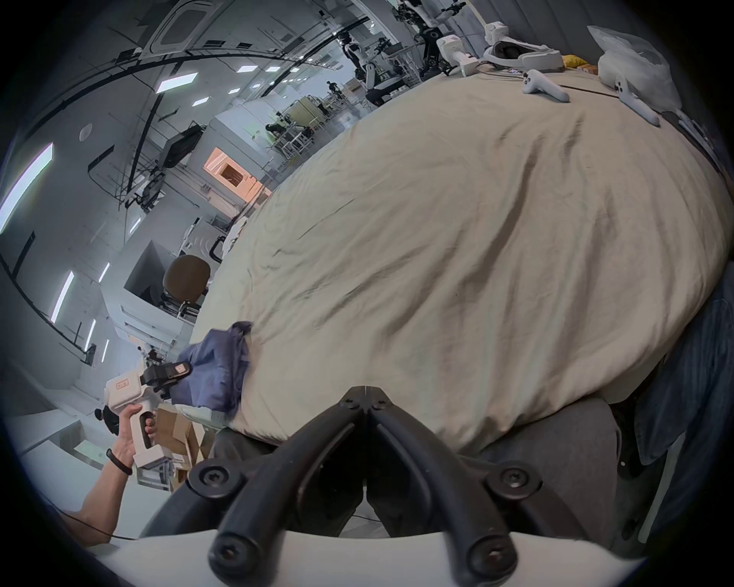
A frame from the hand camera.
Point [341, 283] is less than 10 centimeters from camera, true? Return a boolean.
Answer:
False
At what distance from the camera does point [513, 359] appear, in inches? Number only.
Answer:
5.0
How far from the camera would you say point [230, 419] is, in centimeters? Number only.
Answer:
30.2
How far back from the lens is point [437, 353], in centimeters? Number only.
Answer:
16.3
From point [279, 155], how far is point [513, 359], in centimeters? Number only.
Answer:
758.6
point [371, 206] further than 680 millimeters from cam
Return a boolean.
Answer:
False
